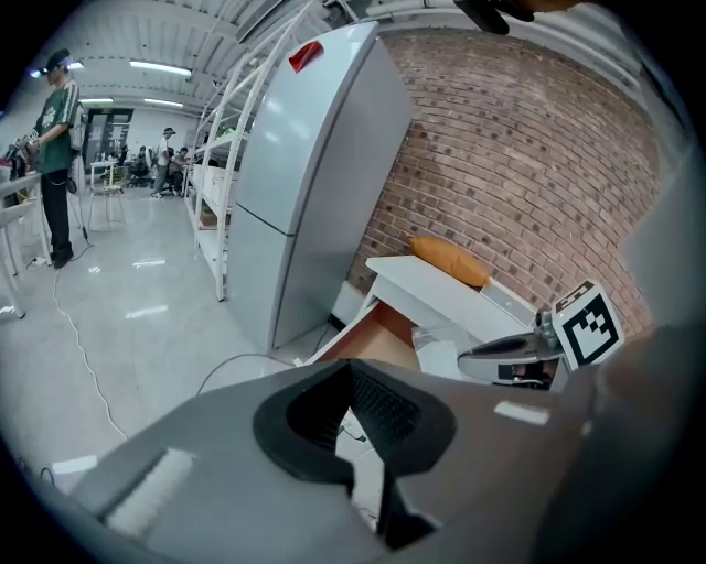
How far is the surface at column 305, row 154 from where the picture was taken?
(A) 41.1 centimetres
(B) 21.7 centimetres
(A) 41.1 centimetres
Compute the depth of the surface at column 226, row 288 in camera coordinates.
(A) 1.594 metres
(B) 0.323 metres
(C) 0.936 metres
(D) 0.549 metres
(C) 0.936 metres
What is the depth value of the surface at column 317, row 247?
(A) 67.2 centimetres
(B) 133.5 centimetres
(A) 67.2 centimetres
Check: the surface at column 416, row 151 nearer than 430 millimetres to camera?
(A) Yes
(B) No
(B) No
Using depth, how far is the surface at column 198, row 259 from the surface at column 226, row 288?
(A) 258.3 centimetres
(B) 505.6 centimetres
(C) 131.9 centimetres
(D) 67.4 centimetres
(D) 67.4 centimetres
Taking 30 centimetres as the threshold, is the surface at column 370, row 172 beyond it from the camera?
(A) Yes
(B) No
(A) Yes
